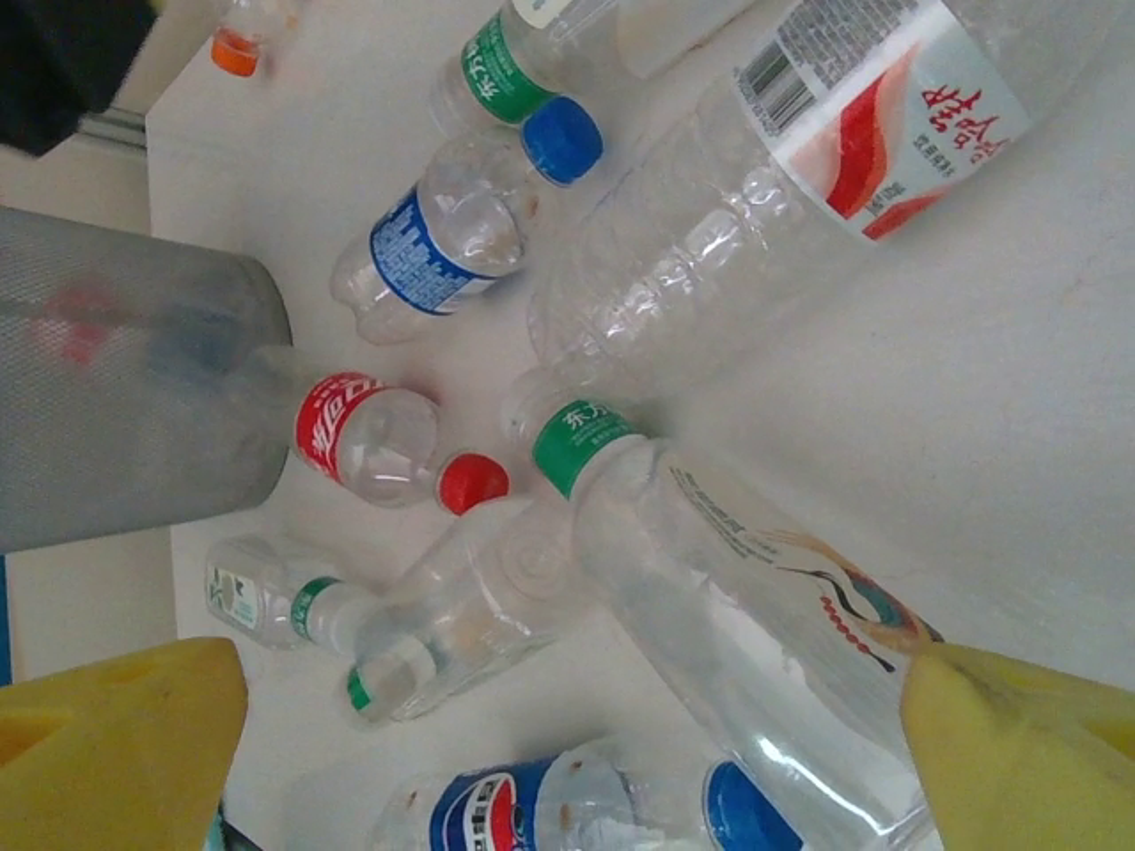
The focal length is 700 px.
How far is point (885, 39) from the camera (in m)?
0.166
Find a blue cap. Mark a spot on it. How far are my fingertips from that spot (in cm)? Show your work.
Where the fingertips would meet: pixel (574, 674), depth ≈ 9.4 cm
Blue cap: pixel (561, 137), depth ≈ 27.2 cm
Ahead = object depth − fingertip depth = 27.2 − 9.4 = 17.8 cm
Right of the fingertips ≈ -0.2 cm
Down from the fingertips ≈ -14.7 cm
Straight-line distance = √(ahead² + right² + down²) = √(17.8² + (-0.2)² + (-14.7)²) = 23.1 cm
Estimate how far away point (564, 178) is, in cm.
28.2
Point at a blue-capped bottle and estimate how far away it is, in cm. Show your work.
Location: (463, 229)
Edges: (423, 175), (520, 269)
Size in pixels = √((520 − 423)² + (269 − 175)²) = 135 px
True size ≈ 5.7 cm
Depth = focal length × true size ÷ size in pixels = 700 × 5.7 ÷ 135 = 29.6 cm
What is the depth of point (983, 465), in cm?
20.9
